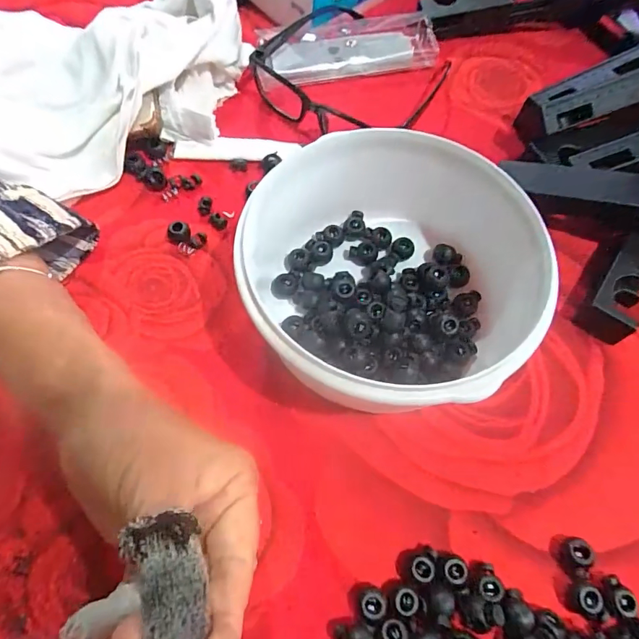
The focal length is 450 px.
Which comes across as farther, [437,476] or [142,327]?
[142,327]

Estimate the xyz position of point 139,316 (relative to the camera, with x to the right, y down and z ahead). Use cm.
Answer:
(-11.6, -0.2, 28.8)

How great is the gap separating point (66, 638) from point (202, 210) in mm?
253

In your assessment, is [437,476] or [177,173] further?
[177,173]

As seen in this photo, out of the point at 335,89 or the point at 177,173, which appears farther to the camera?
the point at 335,89

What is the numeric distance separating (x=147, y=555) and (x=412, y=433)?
0.16 metres

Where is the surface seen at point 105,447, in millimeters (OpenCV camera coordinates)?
(-86, 52, 180)

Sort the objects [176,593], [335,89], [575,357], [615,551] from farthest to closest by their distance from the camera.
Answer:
[335,89] → [575,357] → [615,551] → [176,593]

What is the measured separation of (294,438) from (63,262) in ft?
0.63

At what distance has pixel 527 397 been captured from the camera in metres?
0.28

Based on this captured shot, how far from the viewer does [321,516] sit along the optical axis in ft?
0.81

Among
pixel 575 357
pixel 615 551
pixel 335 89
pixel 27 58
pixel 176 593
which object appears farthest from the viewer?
pixel 335 89

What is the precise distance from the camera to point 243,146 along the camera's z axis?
35.0 centimetres

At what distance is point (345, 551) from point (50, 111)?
1.149ft

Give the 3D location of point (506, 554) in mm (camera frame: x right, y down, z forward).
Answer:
(100, 125, 239)

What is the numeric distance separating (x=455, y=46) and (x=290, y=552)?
44.4 cm

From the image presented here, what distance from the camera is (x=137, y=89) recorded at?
31.2 centimetres

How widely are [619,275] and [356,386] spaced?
21.3cm

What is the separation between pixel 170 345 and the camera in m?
0.28

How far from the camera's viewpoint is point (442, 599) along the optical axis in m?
0.22

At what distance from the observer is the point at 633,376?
29.2 cm

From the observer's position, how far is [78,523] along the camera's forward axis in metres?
0.24

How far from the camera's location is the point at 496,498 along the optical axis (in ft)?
0.82
